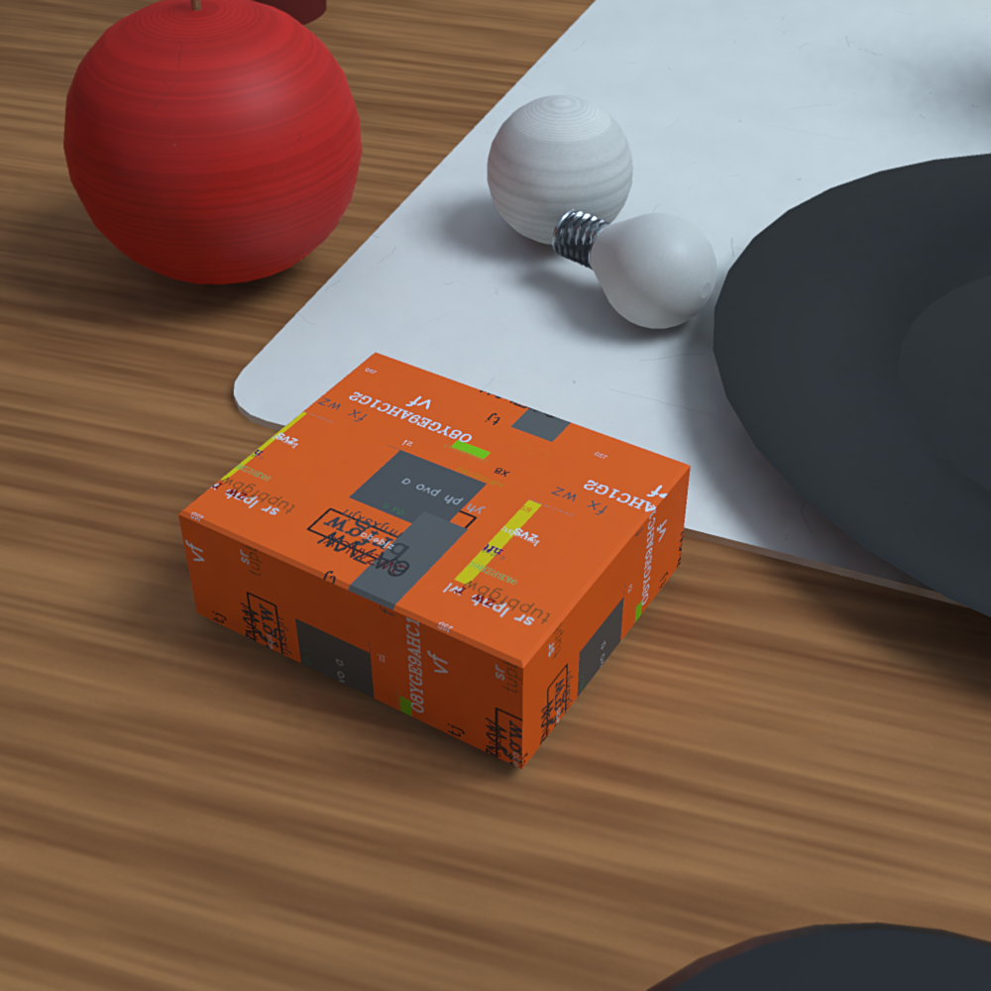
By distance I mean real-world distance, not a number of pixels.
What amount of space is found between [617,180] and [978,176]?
11.4cm

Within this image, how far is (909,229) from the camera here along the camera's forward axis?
16.23 inches

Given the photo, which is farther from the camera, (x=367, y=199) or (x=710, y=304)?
(x=367, y=199)

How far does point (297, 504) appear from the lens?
0.950 feet

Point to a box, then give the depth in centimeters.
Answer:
(440, 550), 27.9 centimeters

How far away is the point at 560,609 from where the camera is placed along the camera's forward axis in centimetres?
26.6

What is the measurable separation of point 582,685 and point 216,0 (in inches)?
8.45

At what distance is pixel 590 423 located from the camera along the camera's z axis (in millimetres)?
360

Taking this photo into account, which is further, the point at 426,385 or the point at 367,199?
the point at 367,199

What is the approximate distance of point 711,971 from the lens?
12.0cm

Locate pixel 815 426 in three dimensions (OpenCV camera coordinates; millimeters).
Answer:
(75, -16, 338)

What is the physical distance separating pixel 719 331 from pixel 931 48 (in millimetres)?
243

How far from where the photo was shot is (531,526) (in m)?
0.284

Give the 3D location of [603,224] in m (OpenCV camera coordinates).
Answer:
(0.030, -0.075, 0.394)

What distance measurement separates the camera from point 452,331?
1.287ft

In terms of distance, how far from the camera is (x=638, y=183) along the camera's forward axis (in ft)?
1.503

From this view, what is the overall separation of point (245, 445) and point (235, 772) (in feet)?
0.343

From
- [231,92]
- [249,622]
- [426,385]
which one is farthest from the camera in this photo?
[231,92]
